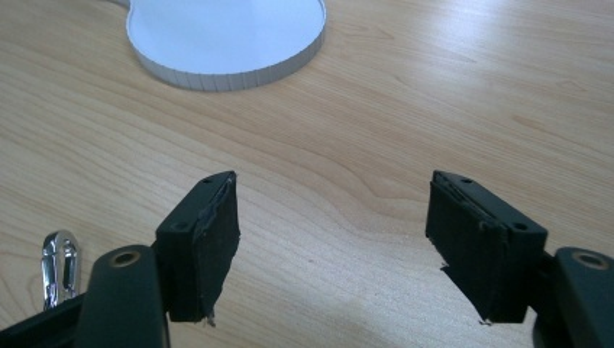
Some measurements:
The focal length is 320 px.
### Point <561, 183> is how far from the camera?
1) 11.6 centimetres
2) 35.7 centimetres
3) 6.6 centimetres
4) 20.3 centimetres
4

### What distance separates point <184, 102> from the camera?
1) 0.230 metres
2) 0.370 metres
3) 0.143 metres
1

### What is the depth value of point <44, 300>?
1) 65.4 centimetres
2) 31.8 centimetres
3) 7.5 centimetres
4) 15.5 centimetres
4

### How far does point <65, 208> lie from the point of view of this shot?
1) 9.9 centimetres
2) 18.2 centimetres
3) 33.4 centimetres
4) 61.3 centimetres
2

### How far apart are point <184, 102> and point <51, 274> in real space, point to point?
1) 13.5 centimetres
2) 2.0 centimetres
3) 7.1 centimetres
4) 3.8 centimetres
1

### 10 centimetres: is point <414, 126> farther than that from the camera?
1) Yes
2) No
1

